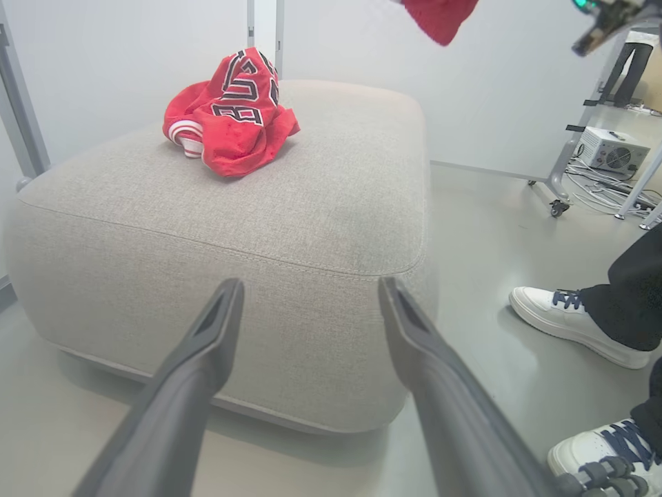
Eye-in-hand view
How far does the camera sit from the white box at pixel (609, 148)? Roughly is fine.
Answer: It's about 149 cm away.
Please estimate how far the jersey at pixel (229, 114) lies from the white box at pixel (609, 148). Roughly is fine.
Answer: Somewhere around 177 cm.
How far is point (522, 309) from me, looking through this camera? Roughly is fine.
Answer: I'd estimate 71 cm.
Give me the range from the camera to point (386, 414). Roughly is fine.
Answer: It's about 38 cm away.
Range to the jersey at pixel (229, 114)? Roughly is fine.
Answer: 38 cm or so.
